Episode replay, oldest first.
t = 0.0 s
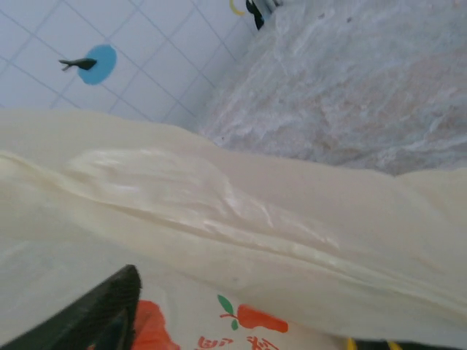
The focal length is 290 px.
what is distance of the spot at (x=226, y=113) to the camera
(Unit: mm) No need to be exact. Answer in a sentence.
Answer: Along the camera's viewing axis, the spot at (x=226, y=113) is 541mm out.
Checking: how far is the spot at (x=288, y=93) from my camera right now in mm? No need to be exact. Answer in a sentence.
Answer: The depth of the spot at (x=288, y=93) is 459mm.
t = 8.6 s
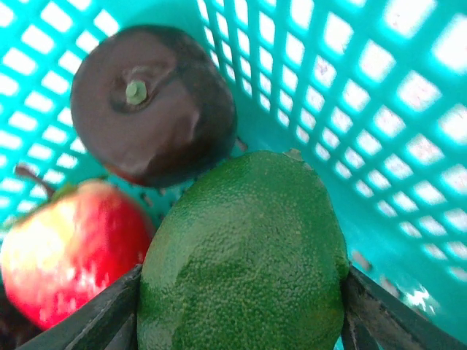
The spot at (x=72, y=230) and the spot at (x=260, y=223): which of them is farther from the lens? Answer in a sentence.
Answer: Out of the spot at (x=72, y=230) and the spot at (x=260, y=223), the one further from the camera is the spot at (x=72, y=230).
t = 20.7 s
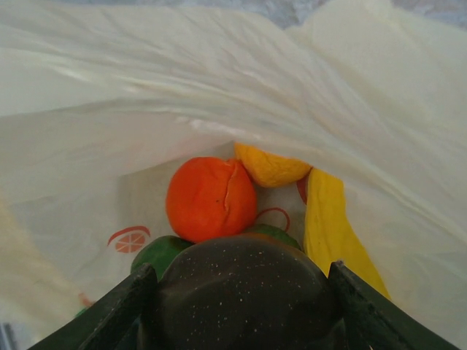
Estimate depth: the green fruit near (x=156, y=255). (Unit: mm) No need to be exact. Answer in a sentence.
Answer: The z-distance from the camera to the green fruit near (x=156, y=255) is 204mm.
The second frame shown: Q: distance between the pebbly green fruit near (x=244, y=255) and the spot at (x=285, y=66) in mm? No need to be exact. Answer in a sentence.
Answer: The real-world distance between the pebbly green fruit near (x=244, y=255) and the spot at (x=285, y=66) is approximately 62mm.
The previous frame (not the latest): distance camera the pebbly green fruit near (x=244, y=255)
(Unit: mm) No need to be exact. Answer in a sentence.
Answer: The pebbly green fruit near (x=244, y=255) appears at a camera distance of 70mm.
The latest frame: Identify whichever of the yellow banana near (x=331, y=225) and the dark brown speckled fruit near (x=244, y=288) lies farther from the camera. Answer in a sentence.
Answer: Comparing how far the yellow banana near (x=331, y=225) and the dark brown speckled fruit near (x=244, y=288) are from the camera, the farther is the yellow banana.
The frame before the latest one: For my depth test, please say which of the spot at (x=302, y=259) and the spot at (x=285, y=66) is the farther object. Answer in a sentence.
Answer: Of the two, the spot at (x=302, y=259) and the spot at (x=285, y=66), the farther is the spot at (x=285, y=66).
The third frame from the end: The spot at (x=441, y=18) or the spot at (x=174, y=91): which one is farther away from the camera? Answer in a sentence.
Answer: Checking the spot at (x=441, y=18) against the spot at (x=174, y=91), the farther from the camera turns out to be the spot at (x=174, y=91).
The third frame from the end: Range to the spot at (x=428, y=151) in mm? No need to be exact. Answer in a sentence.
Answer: The distance between the camera and the spot at (x=428, y=151) comes out to 281mm.
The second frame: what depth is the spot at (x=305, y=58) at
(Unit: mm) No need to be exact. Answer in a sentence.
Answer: As far as I can tell, the spot at (x=305, y=58) is 84mm from the camera.
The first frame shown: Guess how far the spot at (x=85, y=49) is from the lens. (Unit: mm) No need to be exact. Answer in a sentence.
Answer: The distance between the camera and the spot at (x=85, y=49) comes out to 515mm.
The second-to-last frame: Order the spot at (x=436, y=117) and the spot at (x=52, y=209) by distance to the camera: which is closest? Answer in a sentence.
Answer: Of the spot at (x=436, y=117) and the spot at (x=52, y=209), the lower depth value goes to the spot at (x=436, y=117).
